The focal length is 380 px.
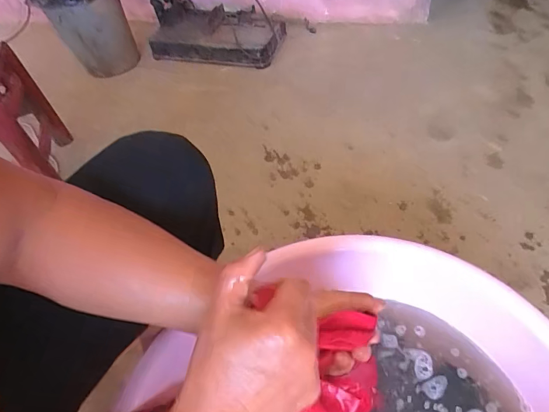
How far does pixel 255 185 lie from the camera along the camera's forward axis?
0.94 meters

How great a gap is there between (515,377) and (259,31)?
3.850 feet

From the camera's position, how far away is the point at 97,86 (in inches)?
60.78

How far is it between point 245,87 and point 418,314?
37.11 inches

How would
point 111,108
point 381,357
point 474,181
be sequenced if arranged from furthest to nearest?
point 111,108, point 474,181, point 381,357

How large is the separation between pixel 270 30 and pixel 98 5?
0.51m

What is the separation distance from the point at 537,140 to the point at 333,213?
589 millimetres

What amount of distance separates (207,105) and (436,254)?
41.02 inches

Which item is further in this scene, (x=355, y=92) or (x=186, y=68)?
(x=186, y=68)

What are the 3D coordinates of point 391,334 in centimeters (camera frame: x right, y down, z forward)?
(18.5, 20.0, 57.3)

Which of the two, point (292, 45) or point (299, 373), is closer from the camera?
point (299, 373)

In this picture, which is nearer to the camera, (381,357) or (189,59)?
(381,357)

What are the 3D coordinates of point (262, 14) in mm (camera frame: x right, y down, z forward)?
(-33, -629, 1232)

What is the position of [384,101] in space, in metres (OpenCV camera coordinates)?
(0.323, -0.304, 1.054)

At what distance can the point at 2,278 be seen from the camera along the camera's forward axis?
1.029ft

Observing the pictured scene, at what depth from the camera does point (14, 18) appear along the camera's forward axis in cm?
154.1

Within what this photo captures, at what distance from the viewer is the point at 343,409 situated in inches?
12.39

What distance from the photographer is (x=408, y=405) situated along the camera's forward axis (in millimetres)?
510

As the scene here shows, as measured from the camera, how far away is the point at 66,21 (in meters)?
1.14

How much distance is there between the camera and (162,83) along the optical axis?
138.1 centimetres

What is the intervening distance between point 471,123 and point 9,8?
1.70m

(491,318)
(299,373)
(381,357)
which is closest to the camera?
(299,373)

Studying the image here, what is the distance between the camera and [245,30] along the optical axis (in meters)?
1.28
